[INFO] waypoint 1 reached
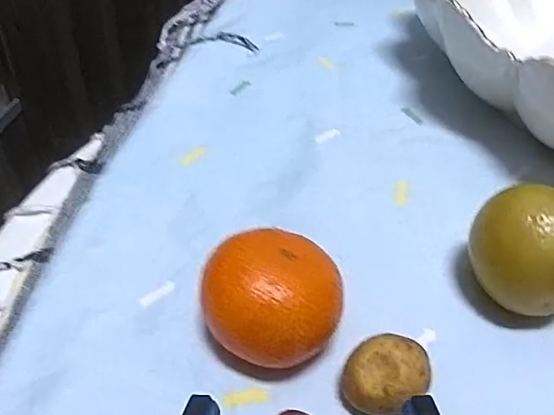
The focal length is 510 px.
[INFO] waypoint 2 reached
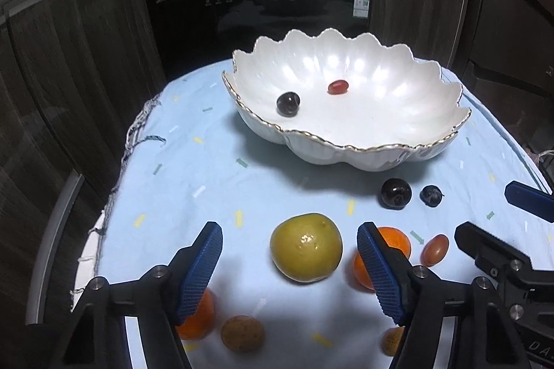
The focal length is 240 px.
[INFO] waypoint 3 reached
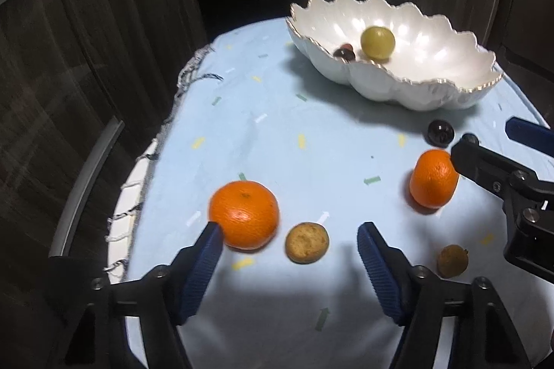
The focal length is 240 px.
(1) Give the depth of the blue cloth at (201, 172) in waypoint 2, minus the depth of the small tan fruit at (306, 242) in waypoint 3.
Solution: 8.9 cm.
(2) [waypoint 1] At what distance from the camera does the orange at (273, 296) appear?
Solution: Approximately 14.3 cm.
